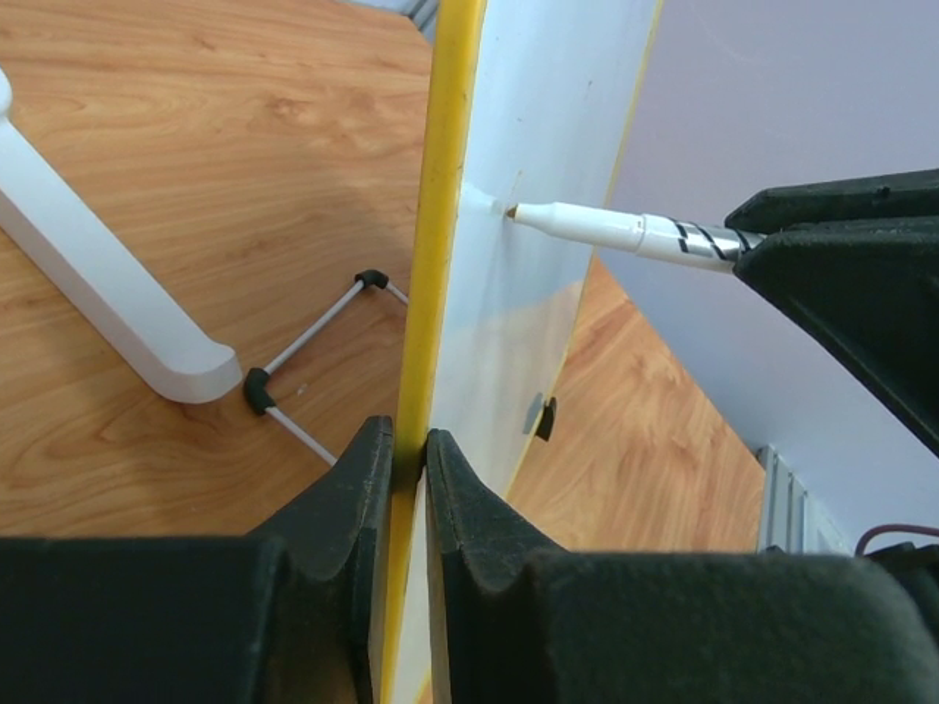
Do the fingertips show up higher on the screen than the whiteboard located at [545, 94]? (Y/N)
N
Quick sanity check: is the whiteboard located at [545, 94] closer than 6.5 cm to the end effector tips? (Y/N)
N
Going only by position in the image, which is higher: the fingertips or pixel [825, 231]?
pixel [825, 231]
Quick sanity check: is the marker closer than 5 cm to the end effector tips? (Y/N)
N
